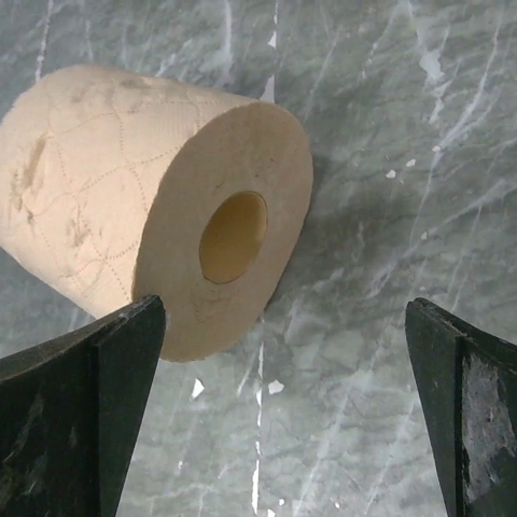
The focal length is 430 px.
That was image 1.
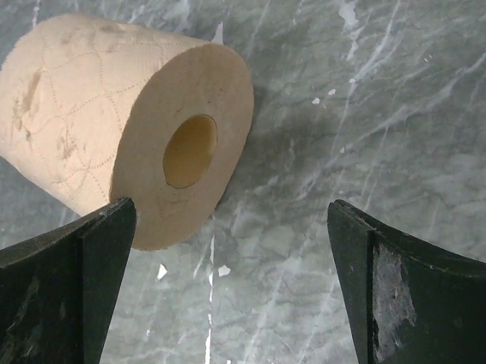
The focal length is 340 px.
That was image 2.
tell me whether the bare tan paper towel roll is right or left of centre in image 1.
Left
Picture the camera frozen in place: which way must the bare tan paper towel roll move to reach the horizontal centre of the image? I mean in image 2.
Right
